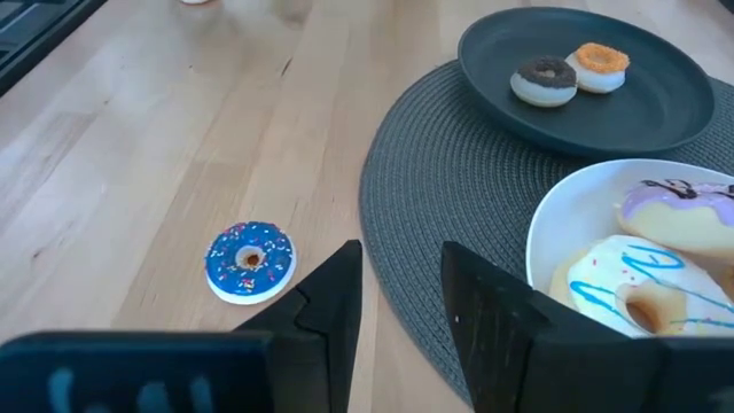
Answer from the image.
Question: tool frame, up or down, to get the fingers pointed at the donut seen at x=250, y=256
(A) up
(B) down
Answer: (B) down

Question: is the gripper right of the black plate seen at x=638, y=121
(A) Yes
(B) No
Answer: (B) No

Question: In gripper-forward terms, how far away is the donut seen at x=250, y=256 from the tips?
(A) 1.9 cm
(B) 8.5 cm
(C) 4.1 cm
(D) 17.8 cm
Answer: (B) 8.5 cm

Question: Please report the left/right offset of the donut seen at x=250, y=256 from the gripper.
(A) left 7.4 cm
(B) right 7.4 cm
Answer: (A) left 7.4 cm

